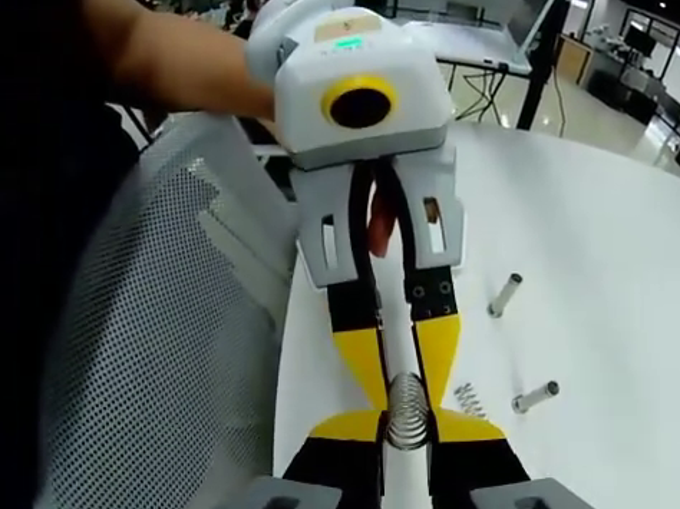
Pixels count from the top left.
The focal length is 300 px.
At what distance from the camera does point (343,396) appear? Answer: roughly 22.9 cm
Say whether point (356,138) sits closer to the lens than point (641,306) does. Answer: yes
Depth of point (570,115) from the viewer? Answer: roughly 239.4 cm
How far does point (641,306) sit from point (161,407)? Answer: roughly 50.7 cm
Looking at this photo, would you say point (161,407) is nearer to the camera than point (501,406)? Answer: yes
